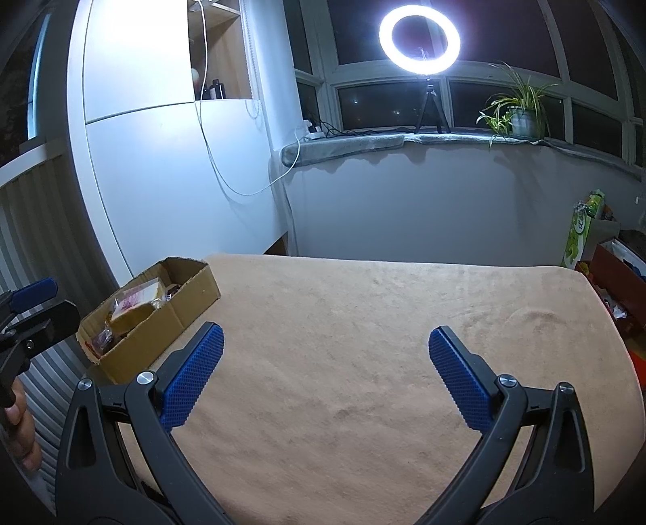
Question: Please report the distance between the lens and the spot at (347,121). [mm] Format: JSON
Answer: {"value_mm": 1412}

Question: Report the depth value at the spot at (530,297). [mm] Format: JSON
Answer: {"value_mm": 272}

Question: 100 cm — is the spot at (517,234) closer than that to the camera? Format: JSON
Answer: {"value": true}

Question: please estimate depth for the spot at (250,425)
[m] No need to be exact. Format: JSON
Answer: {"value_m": 0.20}

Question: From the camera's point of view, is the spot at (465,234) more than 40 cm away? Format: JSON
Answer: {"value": true}

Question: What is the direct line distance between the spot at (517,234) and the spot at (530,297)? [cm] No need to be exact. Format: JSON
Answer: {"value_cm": 54}

